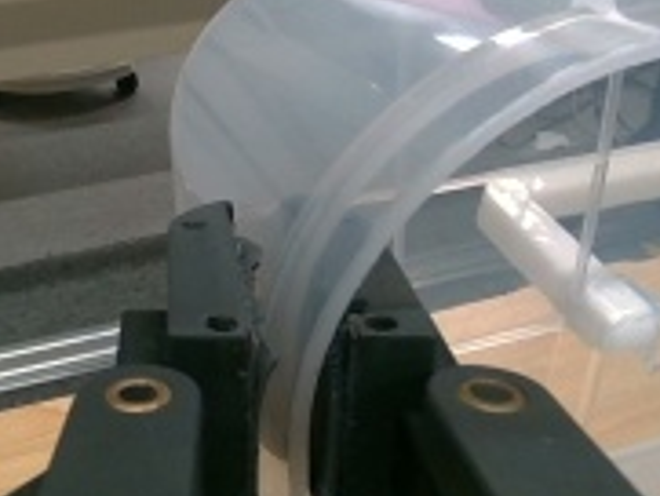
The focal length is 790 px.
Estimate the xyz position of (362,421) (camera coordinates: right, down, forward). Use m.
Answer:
(0.003, 0.018, 0.085)

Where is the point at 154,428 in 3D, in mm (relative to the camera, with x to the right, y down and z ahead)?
(-15, 16, 68)

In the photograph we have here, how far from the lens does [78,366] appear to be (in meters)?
1.17

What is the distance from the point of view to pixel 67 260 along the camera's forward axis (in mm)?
1368

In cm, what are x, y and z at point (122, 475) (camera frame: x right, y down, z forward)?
(-1.7, 1.8, 6.2)

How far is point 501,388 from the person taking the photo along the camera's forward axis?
8.1 cm

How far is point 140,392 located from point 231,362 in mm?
11

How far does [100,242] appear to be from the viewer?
1.41 m

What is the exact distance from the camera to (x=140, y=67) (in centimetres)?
193.3

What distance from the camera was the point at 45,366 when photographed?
1.16 m

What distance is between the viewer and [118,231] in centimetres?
144.1

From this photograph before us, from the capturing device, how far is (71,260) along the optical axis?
1369 mm

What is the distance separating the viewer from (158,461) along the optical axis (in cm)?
6.4
